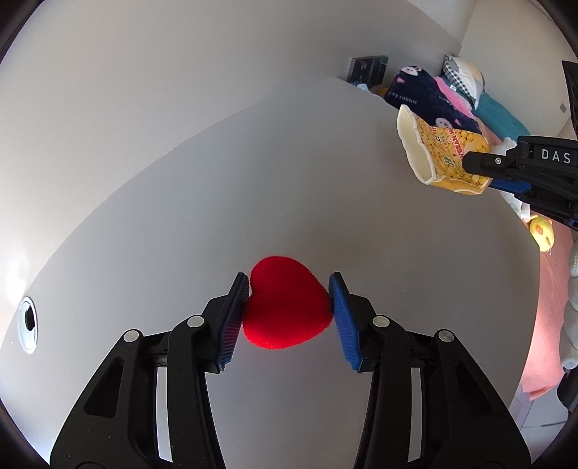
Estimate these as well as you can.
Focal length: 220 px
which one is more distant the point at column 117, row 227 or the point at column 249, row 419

the point at column 117, row 227

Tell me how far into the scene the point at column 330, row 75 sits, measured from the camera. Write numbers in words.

thirty-two centimetres

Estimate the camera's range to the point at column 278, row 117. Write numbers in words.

twenty-four centimetres

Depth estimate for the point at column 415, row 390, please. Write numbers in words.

twelve centimetres

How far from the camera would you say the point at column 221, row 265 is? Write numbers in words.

fifteen centimetres

